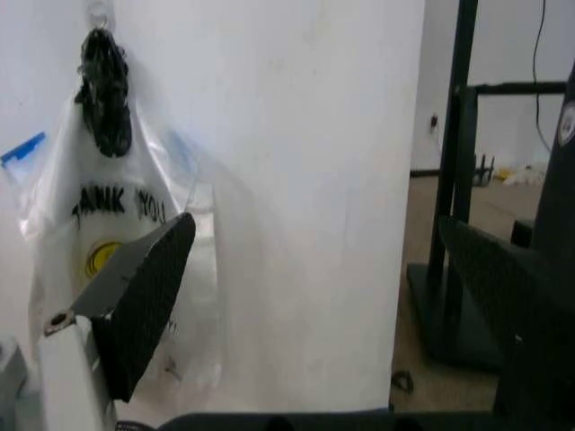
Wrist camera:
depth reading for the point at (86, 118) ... 41.4 cm
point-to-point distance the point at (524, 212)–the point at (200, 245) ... 229.9 cm
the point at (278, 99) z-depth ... 48.4 cm
